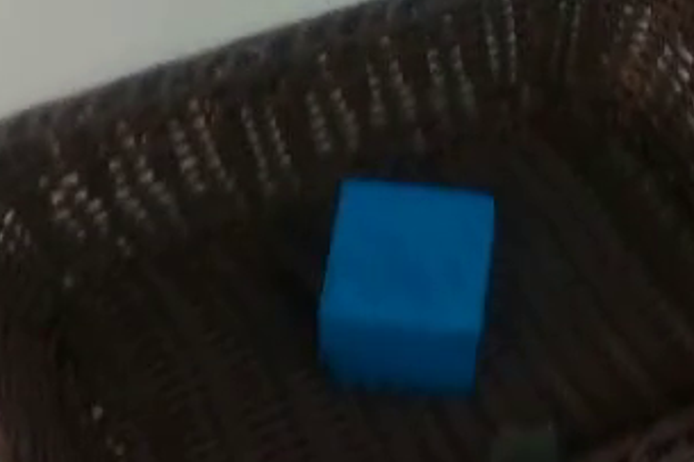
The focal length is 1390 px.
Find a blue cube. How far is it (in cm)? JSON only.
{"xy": [401, 308], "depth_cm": 41.8}
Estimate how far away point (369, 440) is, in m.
0.450
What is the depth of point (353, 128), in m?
0.498
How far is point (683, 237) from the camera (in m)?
0.502
